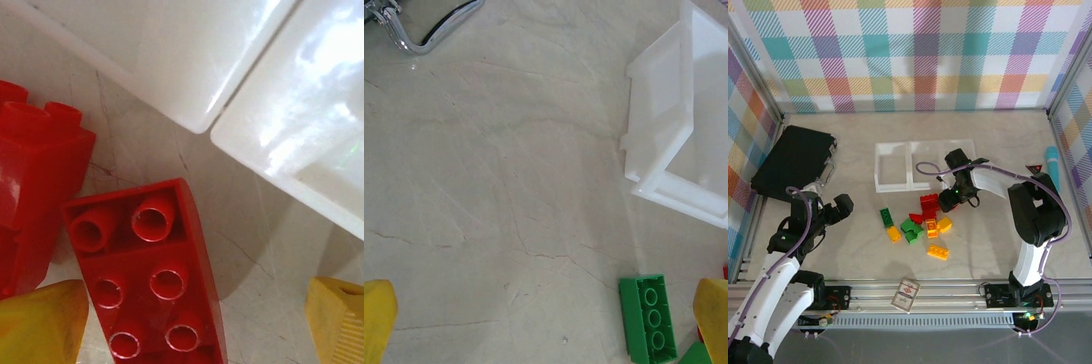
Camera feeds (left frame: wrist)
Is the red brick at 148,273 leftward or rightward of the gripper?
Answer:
left
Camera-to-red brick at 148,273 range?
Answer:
3.0 inches
